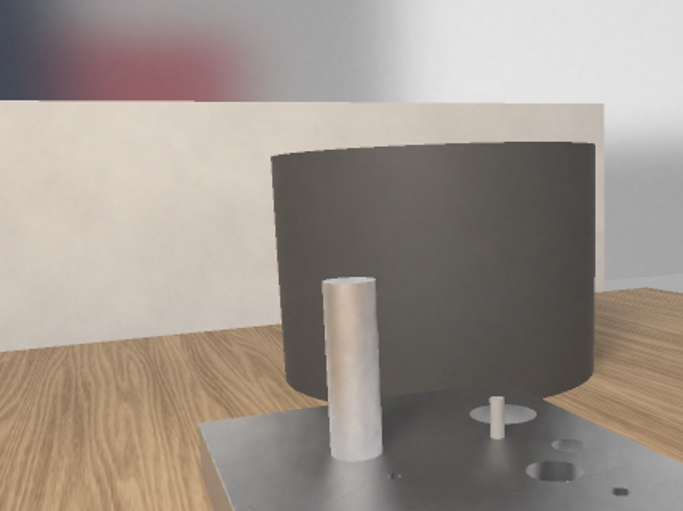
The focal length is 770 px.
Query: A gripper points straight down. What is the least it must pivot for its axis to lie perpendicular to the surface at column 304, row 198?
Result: About 90 deg
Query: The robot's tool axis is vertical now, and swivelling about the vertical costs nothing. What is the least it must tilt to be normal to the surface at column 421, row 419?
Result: About 0 deg
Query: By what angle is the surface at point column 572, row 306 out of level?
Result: About 89 deg
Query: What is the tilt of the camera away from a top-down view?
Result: About 85 deg
